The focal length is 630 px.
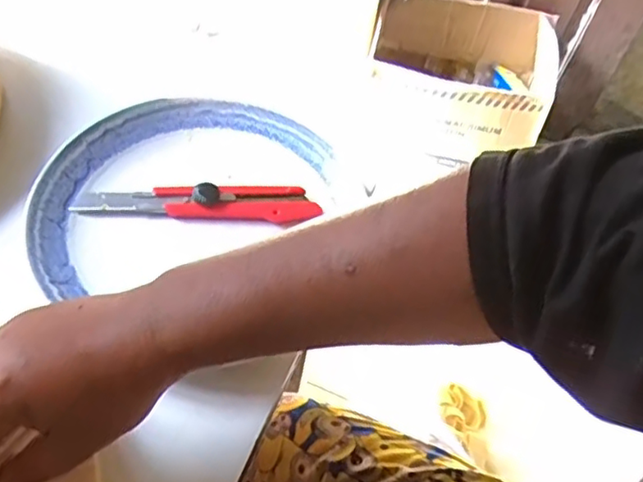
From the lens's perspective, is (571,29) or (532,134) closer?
(532,134)

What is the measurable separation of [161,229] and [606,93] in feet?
4.562

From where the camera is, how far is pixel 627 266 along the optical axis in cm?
26.5

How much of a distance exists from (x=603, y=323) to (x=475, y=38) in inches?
50.98

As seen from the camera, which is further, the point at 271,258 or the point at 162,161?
the point at 162,161

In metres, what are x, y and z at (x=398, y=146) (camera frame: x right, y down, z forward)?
(0.160, -0.198, 1.327)

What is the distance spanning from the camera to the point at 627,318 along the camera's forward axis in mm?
270

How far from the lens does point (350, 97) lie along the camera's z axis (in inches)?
51.65

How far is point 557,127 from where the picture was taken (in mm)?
1627

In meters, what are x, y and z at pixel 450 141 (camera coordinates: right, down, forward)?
(0.258, -0.200, 1.278)

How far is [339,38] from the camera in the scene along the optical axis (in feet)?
4.634

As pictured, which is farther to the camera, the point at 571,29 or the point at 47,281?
the point at 571,29

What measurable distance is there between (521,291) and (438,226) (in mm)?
48

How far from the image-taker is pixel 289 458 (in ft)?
1.791

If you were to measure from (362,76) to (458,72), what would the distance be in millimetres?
318

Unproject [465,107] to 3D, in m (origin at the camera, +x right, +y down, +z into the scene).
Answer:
(0.277, -0.257, 1.231)

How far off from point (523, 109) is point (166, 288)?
104.9 cm

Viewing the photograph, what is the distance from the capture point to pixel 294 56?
151.1cm

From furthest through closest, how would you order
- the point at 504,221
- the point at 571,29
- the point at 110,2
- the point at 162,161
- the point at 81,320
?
1. the point at 110,2
2. the point at 571,29
3. the point at 162,161
4. the point at 81,320
5. the point at 504,221

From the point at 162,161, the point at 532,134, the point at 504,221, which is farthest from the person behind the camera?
the point at 532,134

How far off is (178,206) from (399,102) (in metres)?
0.841

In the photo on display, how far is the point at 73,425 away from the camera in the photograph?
0.304 m

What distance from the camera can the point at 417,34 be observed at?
1.487 m
